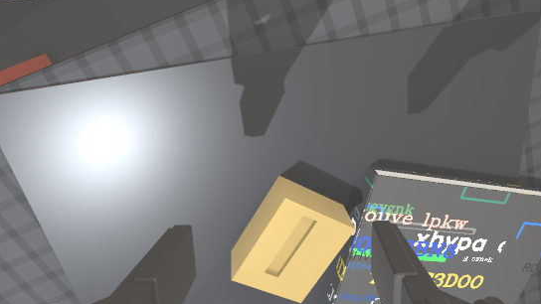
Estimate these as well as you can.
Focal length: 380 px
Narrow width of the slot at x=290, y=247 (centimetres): 1
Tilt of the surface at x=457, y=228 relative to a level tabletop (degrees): 0
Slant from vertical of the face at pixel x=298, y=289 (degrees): 90
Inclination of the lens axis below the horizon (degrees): 65
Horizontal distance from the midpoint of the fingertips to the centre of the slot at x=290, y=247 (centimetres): 5
